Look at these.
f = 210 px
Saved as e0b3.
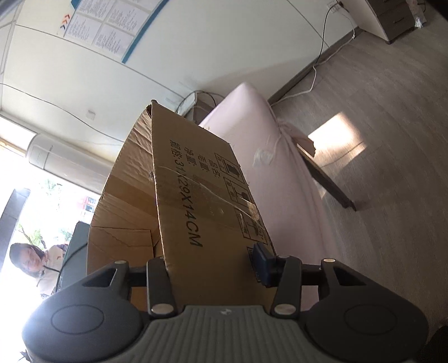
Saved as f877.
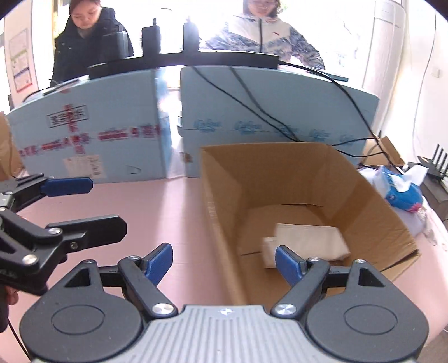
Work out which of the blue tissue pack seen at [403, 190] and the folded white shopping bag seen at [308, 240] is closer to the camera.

The folded white shopping bag.

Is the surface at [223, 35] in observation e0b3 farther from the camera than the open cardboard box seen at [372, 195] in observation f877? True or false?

True.

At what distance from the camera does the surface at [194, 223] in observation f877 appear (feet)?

1.4 feet.

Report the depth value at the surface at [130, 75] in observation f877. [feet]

1.1 feet.

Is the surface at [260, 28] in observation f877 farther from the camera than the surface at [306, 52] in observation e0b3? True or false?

False.

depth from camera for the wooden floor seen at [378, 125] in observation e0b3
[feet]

2.9 feet.

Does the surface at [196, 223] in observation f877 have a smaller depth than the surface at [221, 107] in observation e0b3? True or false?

True.

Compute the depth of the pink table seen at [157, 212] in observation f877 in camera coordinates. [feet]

1.4 feet.

